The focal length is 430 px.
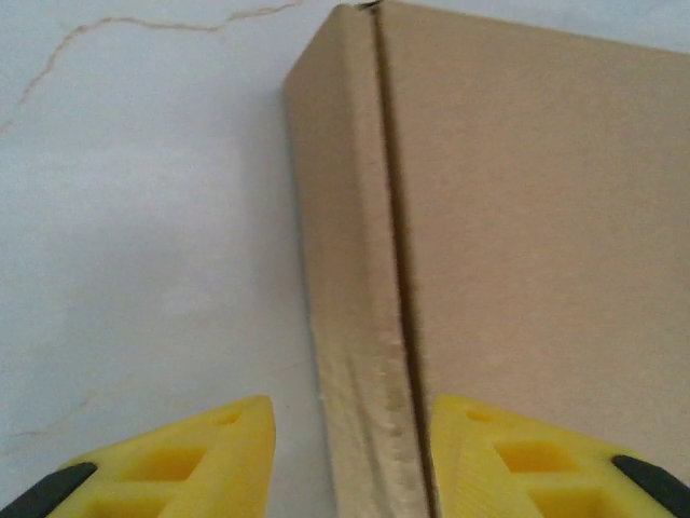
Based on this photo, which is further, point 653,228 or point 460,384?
point 653,228

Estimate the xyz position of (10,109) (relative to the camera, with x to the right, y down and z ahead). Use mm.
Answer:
(-88, -39, 110)

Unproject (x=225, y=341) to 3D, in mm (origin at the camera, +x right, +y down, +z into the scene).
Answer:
(-38, 27, 136)

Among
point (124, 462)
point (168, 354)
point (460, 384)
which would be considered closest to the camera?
point (124, 462)

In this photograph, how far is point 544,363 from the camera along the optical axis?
0.116 metres

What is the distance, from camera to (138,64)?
12.4 centimetres

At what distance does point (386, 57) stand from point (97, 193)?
8.7 cm

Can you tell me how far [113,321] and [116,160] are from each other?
0.046 meters

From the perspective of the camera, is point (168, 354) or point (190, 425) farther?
point (168, 354)

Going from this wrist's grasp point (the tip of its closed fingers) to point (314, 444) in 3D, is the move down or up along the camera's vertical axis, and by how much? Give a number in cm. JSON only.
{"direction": "down", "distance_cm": 3.1}

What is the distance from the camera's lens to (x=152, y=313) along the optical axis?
12.6 centimetres

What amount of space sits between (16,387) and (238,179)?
8.4cm

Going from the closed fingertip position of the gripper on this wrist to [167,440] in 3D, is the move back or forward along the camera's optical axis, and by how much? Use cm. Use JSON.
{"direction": "back", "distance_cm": 2.2}

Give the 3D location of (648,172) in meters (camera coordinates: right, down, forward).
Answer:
(0.103, -0.029, 0.143)

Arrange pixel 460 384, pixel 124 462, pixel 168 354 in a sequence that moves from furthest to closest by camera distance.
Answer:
pixel 168 354, pixel 460 384, pixel 124 462

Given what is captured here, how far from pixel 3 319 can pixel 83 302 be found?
18 mm

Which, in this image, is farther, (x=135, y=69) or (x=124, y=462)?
(x=135, y=69)

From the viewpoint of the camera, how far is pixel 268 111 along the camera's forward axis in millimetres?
142

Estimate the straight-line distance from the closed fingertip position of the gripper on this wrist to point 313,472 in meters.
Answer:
0.071

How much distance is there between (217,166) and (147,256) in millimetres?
35

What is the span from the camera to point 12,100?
11.0 cm

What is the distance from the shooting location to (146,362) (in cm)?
12.5

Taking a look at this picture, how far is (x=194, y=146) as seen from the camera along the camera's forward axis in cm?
13.1

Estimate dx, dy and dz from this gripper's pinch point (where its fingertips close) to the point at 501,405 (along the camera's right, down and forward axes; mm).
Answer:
(39, 4, 17)

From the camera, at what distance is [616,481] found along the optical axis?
0.189 ft

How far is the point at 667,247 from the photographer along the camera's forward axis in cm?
14.4

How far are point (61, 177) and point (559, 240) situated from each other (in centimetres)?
14.0
